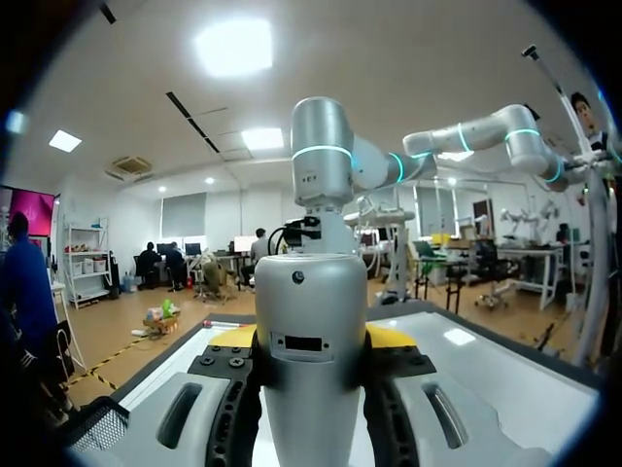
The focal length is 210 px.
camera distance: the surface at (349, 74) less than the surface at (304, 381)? nope
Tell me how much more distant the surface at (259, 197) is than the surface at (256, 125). 2.29 meters
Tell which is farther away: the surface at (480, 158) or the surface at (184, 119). the surface at (480, 158)
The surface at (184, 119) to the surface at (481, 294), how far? 4.99 meters
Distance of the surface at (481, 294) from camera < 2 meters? nope
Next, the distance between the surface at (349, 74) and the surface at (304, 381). 2.36 meters
